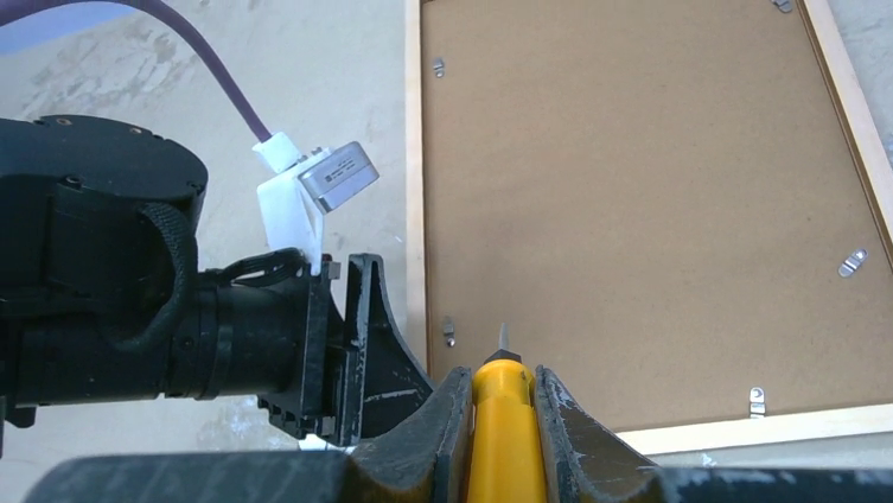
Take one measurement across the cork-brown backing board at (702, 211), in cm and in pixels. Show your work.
True size ≈ 31.1 cm
Opposite edges: (426, 218), (868, 207)
Size in pixels = √((868 − 426)² + (218 − 207)²) = 442 px
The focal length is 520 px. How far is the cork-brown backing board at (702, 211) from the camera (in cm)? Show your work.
Depth = focal length × true size / size in pixels = 520 × 31.1 / 442 = 36.6 cm
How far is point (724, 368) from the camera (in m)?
0.329
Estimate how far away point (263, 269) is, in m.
0.271
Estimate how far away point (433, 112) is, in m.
0.441
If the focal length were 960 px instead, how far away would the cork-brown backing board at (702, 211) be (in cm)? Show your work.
Depth = focal length × true size / size in pixels = 960 × 31.1 / 442 = 67.5 cm
